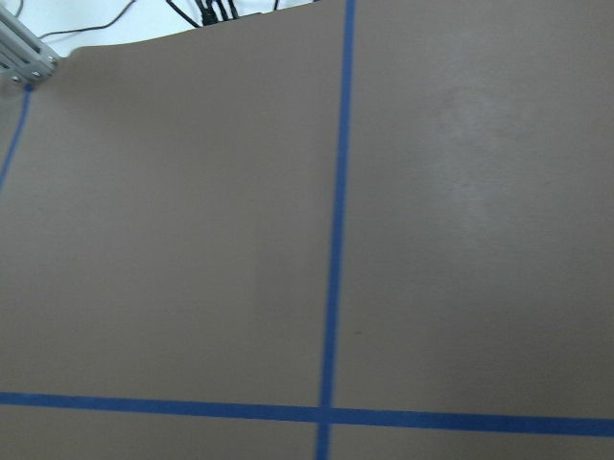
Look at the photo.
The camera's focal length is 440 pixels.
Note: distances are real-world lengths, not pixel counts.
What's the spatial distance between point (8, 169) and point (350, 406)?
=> about 466 mm
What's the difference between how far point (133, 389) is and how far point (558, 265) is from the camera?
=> about 58 mm
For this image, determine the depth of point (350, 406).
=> about 310 mm
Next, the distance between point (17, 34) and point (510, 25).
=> about 520 mm
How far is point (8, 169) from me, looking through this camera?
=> about 508 mm
